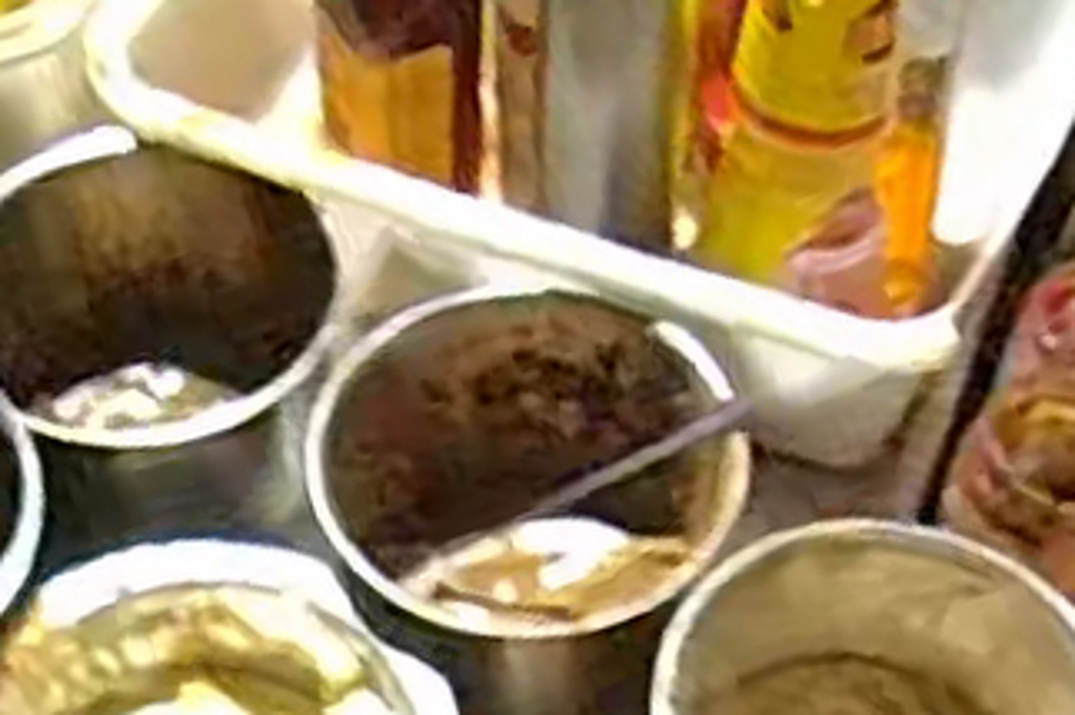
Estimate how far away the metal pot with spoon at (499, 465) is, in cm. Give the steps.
Edge pixels: (304, 465), (750, 465)
Actual size across the line of sight ~ 16.8 cm
Size in pixels = 750 - 304 = 446 px
Focal length ~ 2060 px
Distance = focal length * actual size / size in pixels = 2060 * 16.8 / 446 = 77.6 cm
